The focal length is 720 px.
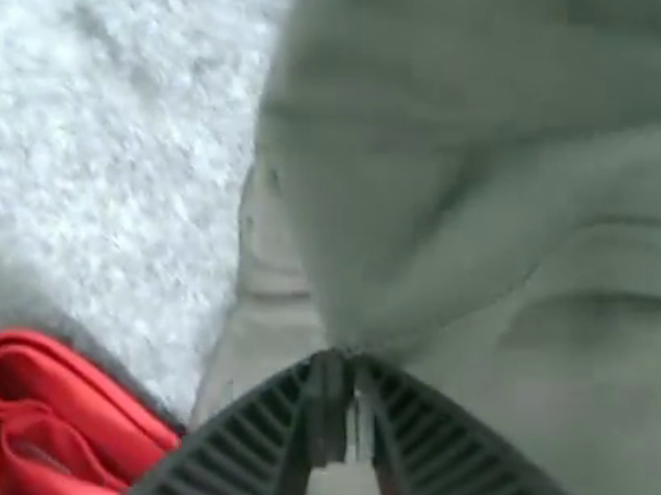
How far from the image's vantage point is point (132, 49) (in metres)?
0.175

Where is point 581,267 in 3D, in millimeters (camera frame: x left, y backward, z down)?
(-60, -170, 5)

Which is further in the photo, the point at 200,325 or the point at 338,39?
the point at 200,325

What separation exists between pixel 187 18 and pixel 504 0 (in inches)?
2.84

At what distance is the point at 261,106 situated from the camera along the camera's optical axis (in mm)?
173

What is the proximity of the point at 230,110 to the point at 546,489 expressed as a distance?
0.392ft

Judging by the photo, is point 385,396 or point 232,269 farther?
point 232,269

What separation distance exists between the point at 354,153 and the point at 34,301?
95 millimetres

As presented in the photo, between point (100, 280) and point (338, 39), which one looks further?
point (100, 280)

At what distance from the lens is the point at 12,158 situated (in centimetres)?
18.5

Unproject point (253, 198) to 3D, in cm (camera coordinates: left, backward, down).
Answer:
(1.9, -17.9, -1.2)

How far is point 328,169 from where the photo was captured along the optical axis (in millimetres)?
167

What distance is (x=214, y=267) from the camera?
0.624ft

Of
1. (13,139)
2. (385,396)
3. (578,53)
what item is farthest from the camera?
(13,139)

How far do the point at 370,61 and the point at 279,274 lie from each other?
5.5 cm

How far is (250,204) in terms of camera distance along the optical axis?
18.0 centimetres

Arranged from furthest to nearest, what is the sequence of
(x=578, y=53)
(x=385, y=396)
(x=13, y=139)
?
(x=13, y=139)
(x=578, y=53)
(x=385, y=396)

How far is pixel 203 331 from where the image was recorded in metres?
0.196

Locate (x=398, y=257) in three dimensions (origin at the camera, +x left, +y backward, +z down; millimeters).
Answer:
(-16, -169, 2)

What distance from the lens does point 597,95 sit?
0.160 meters

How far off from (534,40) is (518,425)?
9.3cm

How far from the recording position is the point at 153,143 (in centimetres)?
18.1
